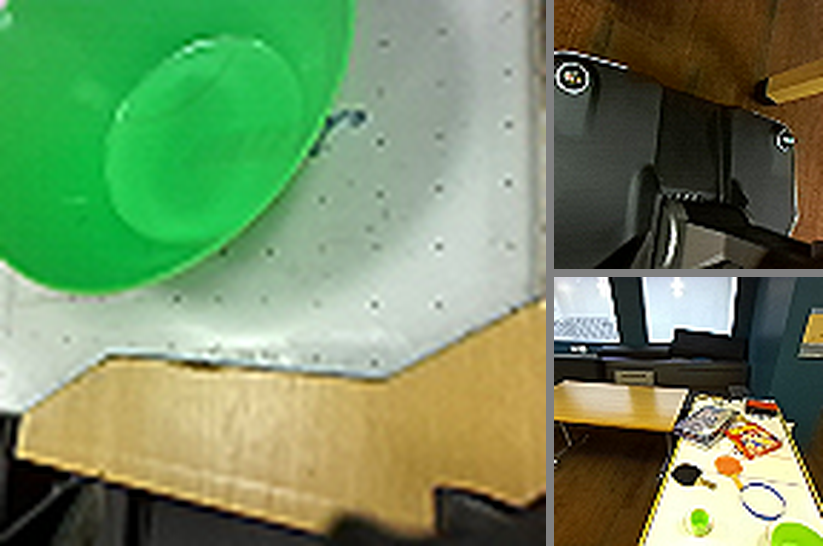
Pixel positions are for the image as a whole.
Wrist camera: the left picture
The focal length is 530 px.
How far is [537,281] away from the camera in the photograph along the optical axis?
21.0cm

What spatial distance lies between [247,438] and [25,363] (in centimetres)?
16.0

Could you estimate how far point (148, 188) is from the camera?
291 millimetres

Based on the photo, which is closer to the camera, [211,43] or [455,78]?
[455,78]

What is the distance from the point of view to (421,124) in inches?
9.20

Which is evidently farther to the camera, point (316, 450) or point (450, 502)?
point (316, 450)

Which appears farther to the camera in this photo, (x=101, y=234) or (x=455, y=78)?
(x=101, y=234)

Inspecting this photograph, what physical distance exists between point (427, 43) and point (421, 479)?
0.180 metres

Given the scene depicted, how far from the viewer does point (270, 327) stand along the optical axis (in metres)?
0.249

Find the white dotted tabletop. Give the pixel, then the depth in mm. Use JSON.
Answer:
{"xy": [415, 218], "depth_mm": 226}

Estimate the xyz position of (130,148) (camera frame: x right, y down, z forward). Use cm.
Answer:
(-8.5, -7.4, 30.3)

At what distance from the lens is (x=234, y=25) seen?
0.287 meters

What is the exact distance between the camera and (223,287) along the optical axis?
0.265m

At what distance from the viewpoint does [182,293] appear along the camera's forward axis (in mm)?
272

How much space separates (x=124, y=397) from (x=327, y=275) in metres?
0.118

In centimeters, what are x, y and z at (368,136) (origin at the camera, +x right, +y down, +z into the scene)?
(4.2, -6.1, 24.2)

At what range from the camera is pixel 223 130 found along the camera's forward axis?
27.9 cm

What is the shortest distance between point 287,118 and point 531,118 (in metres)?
0.104
